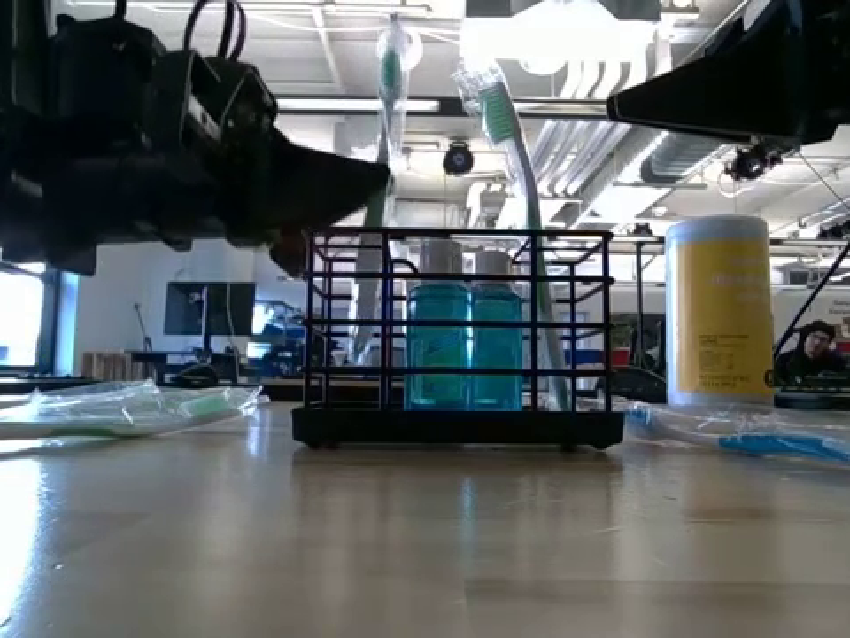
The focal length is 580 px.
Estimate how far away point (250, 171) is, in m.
0.309
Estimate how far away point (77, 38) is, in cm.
34.4
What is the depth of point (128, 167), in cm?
33.4
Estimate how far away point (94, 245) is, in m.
0.379
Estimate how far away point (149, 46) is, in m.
0.370
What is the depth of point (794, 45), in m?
0.233
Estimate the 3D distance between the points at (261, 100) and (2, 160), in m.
0.152
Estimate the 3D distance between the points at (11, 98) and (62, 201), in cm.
8.1
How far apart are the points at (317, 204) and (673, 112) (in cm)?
18.8
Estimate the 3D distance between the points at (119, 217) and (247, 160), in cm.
9.1
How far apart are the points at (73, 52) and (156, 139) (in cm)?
14.9
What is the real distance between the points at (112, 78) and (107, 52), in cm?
1.6
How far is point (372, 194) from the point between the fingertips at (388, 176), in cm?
1.4
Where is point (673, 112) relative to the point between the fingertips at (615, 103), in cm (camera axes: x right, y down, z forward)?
2.0, 1.1, -1.9
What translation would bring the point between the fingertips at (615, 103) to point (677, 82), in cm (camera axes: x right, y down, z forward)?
2.0, -0.1, -2.2
